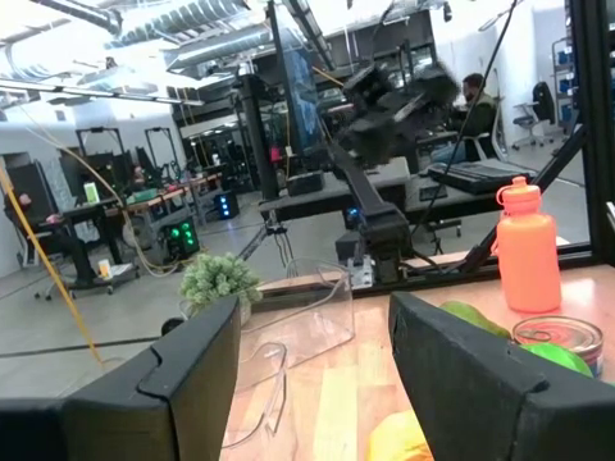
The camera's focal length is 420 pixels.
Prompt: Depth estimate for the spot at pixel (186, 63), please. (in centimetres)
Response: 514.6 centimetres

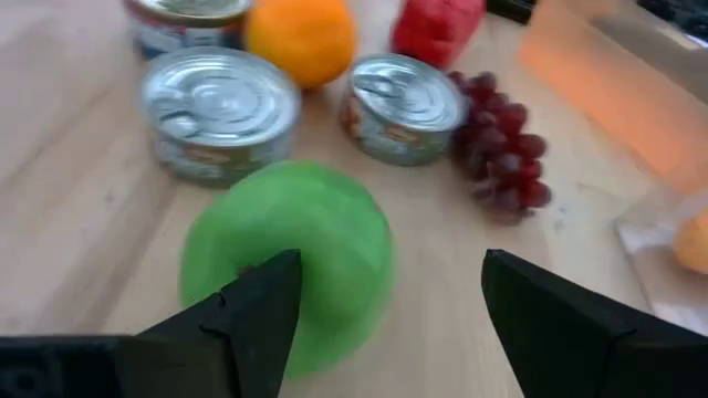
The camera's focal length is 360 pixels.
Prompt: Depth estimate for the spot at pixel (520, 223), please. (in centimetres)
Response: 24.9 centimetres

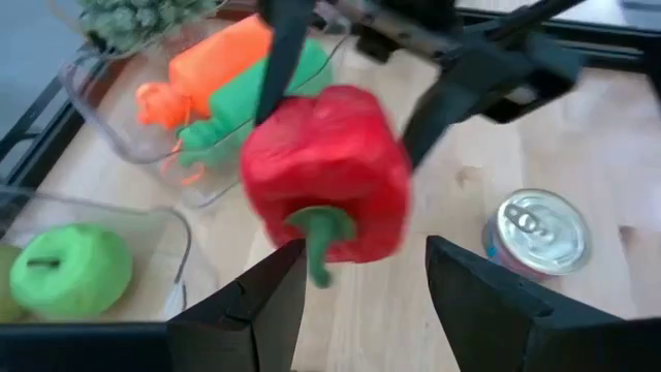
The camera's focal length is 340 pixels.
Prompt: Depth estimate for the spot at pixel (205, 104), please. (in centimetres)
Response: 35.4 centimetres

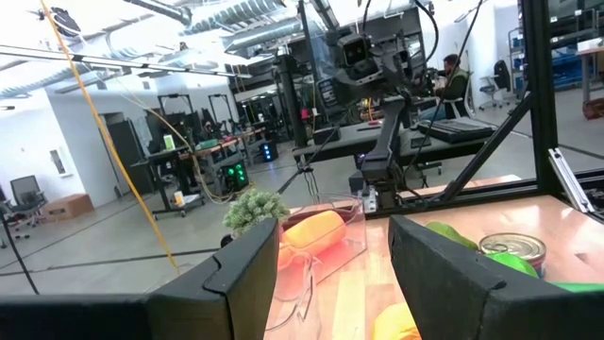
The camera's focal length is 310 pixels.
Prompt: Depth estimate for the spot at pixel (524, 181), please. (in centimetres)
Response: 73.3 centimetres

